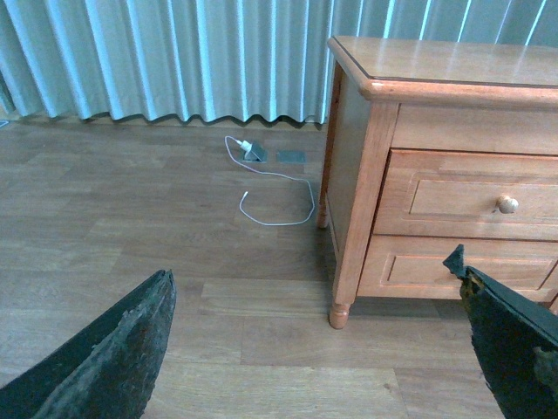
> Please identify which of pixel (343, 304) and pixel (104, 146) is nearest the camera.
Pixel (343, 304).
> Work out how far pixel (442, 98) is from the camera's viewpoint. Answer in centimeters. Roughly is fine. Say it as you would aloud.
Forty-two centimetres.
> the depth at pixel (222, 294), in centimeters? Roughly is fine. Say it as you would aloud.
Eighty centimetres.
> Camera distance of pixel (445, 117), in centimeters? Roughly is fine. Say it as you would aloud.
Forty-five centimetres.
